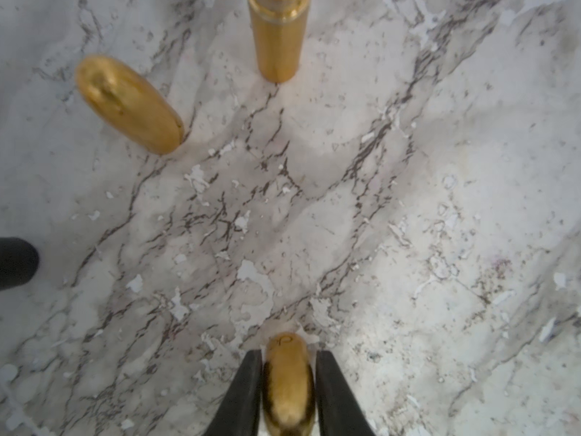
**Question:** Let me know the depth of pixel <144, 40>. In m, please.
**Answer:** Looks like 0.101 metres.

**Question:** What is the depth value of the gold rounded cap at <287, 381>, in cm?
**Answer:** I'd say 7.9 centimetres.

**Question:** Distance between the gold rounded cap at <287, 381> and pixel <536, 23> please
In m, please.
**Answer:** About 0.176 metres, straight-line.

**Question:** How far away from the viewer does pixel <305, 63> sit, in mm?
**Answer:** Its depth is about 105 millimetres.

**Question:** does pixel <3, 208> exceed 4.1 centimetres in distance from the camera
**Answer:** Yes.

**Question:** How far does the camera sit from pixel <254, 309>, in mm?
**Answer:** Somewhere near 103 millimetres.

